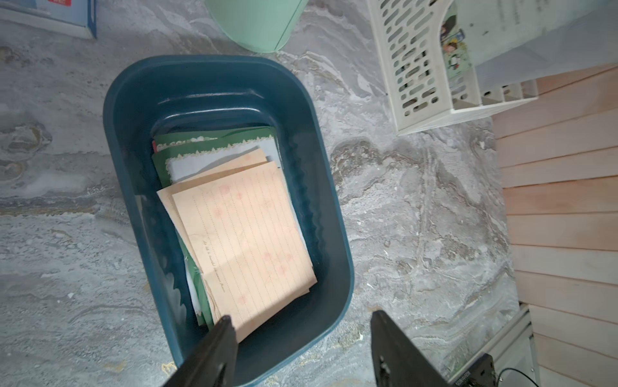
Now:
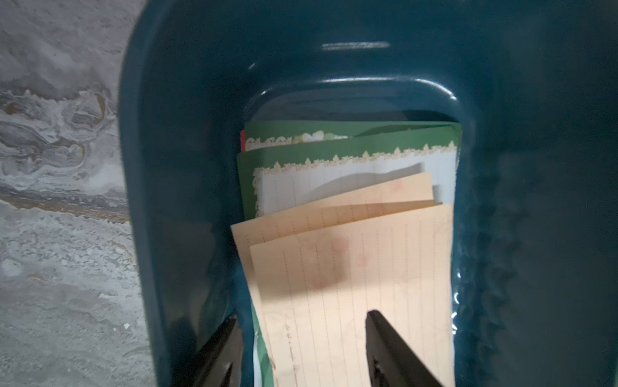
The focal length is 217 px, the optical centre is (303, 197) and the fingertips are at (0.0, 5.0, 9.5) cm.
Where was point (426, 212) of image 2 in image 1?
[264, 165]
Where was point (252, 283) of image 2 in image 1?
[177, 220]
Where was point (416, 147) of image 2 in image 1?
[253, 138]
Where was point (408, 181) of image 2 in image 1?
[253, 153]
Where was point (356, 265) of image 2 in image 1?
[236, 199]
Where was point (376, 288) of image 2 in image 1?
[250, 210]
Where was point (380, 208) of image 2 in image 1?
[242, 169]
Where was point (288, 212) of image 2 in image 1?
[191, 178]
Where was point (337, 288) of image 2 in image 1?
[228, 214]
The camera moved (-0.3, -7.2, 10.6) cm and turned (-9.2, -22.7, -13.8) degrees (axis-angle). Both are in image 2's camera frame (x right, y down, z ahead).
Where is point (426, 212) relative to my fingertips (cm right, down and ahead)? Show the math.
In image 1: (264, 165)
Lens distortion: small
Corrected for the turn = (264, 165) rotated by (9.2, 22.7, 13.8) degrees = (365, 129)
Shift in y = 129 - 212 = -83 px
Pixels from centre = 129 - 197 = -68 px
Depth = (focal length × move down - pixels from centre × move ahead) / shift = (217 × (-7.2) - (-68) × 10.6) / (-83) = (-1562.4 - (-720.8)) / (-83) = -841.6 / (-83) = 10.1 cm
Right of the camera = (x - centre x) × depth / focal length = (426 - 303) × 10.1 / 217 = 5.7 cm
Down from the camera = (y - centre y) × depth / focal length = (212 - 197) × 10.1 / 217 = 0.7 cm
Offset = (right, down, depth) - fingertips = (5.7, 0.7, 10.1) - (0.0, 5.0, 9.5) = (5.7, -4.3, 0.6) cm
Would the fingertips close on that exact spot? no
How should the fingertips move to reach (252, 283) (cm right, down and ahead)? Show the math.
In image 1: (177, 220)
Lens distortion: small
Corrected for the turn = (177, 220) rotated by (9.2, 22.7, 13.8) degrees = (276, 167)
Shift in y = 167 - 283 = -116 px
Pixels from centre = 167 - 197 = -30 px
Depth = (focal length × move down - pixels from centre × move ahead) / shift = (217 × (-7.2) - (-30) × 10.6) / (-116) = (-1562.4 - (-318)) / (-116) = -1244.4 / (-116) = 10.7 cm
Right of the camera ≈ -2.5 cm
Down from the camera ≈ 4.0 cm
Offset = (right, down, depth) - fingertips = (-2.5, 4.0, 10.7) - (0.0, 5.0, 9.5) = (-2.5, -1.0, 1.2) cm
Would the fingertips close on that exact spot? no
